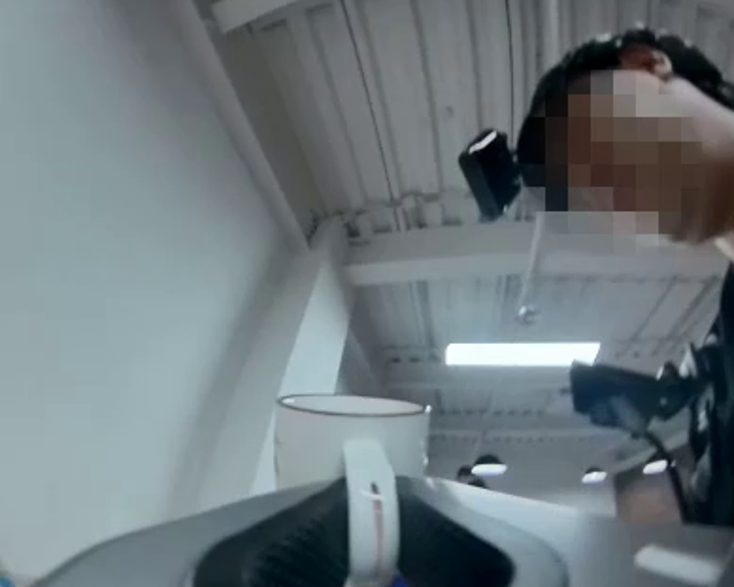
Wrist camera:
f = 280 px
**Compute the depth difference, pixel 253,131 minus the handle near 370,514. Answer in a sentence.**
The distance from the camera to pixel 253,131 exceeds that to the handle near 370,514 by 120 cm.

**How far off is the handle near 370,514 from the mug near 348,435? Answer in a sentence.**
The handle near 370,514 lies at a distance from the mug near 348,435 of about 3 cm.

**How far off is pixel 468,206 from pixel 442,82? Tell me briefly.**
Straight-line distance, pixel 442,82 to pixel 468,206: 82 cm.

